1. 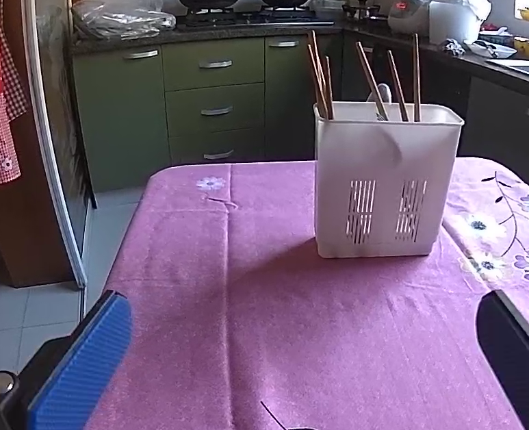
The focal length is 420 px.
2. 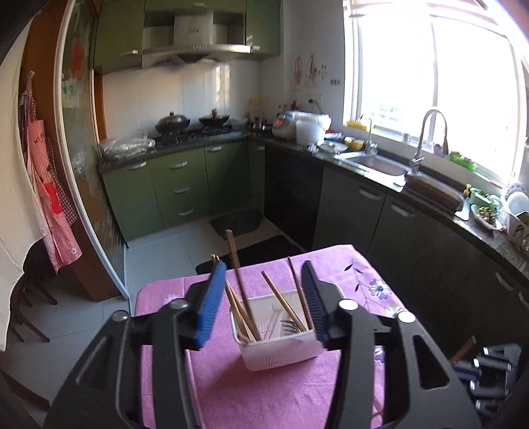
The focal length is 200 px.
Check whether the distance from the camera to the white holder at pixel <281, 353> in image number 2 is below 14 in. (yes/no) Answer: yes
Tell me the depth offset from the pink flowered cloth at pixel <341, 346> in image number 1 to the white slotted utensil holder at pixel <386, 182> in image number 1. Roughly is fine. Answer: around 2 in
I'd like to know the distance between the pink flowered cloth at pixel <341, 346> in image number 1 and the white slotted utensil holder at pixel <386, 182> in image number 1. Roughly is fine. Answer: around 6 in
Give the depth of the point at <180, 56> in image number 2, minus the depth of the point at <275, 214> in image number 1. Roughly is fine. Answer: 28 in
